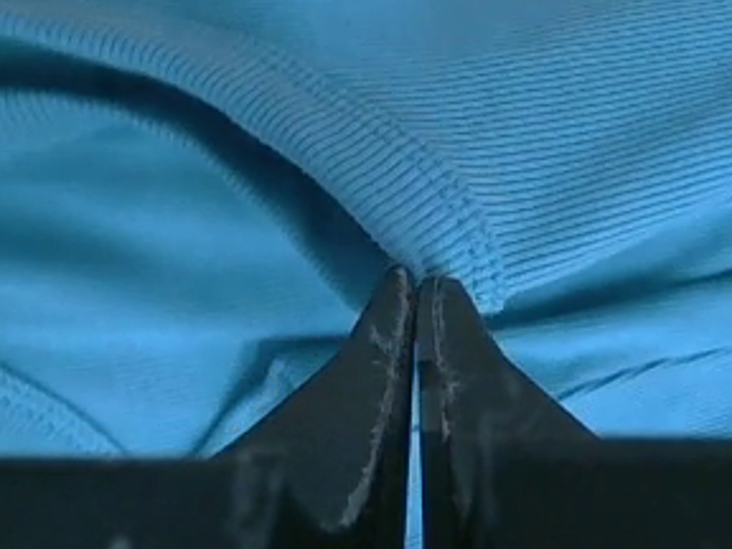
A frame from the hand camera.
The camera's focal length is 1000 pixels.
Depth reading at point (636, 133) in centimeters?
=> 19.7 centimetres.
Range to point (285, 90) in centimeters?
=> 16.7 centimetres.
Which is farther out, point (629, 316) or point (623, 44)?
=> Point (629, 316).
Say how far point (138, 260) is from point (629, 316). In centimeters, please.
=> 11.7 centimetres.
Depth reading at point (481, 44) in centimeters?
=> 19.3 centimetres.
What's the camera depth reading for point (138, 260) in centimeters?
=> 20.2 centimetres.
Looking at this photo, what's the depth of point (692, 174) in centimeters?
=> 20.2 centimetres.
